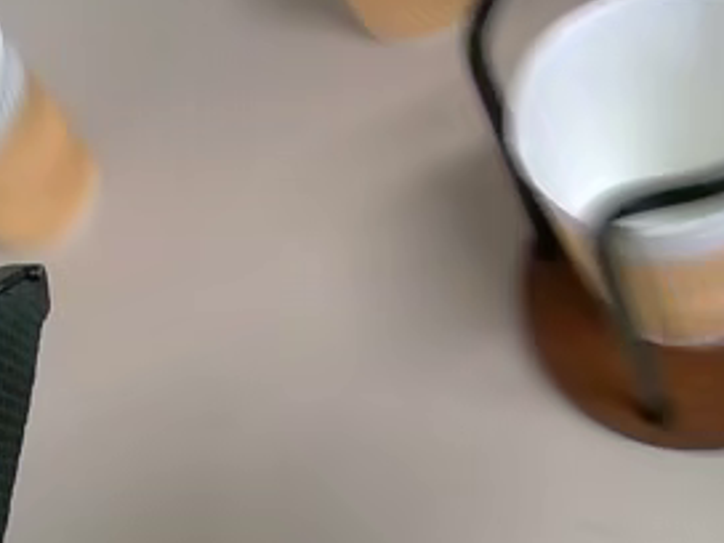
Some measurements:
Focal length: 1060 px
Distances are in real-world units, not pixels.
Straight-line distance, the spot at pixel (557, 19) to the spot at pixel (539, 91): 144 millimeters.
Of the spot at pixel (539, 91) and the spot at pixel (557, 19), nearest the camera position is the spot at pixel (539, 91).
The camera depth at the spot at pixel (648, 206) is 206 millimeters.
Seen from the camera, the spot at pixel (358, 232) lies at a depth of 368 millimeters.
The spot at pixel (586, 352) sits 308 millimeters from the camera.
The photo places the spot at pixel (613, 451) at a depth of 306 millimeters.
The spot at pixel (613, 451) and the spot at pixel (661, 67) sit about 114 millimeters from each other.
